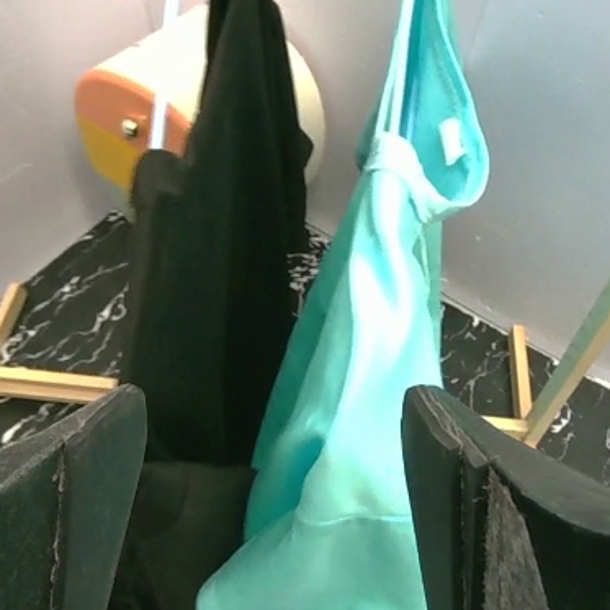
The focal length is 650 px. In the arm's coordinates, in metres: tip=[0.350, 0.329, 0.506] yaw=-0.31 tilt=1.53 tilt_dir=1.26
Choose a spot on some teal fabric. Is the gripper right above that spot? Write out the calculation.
Teal fabric: pixel (324, 586)
Where the gripper would land: (297, 569)
Error right in the image ~ 0.011 m
Error up in the image ~ -0.002 m
Image right, in the arm's axes = (cos(yaw), sin(yaw)) = (cos(-0.31), sin(-0.31)) = (0.952, -0.305)
Image up, in the arm's axes = (-sin(yaw), cos(yaw)) = (0.305, 0.952)
Move = error right * image right + error up * image up = 0.011 * (0.952, -0.305) + (-0.002) * (0.305, 0.952) = (0.010, -0.005) m
Target = tip + move = (0.350, 0.329) + (0.010, -0.005) = (0.360, 0.324) m
Length of the move = sqrt(0.010**2 + (-0.005)**2) = 0.011 m
Lined up (within 0.02 m)? 0.011 < 0.02, so yes
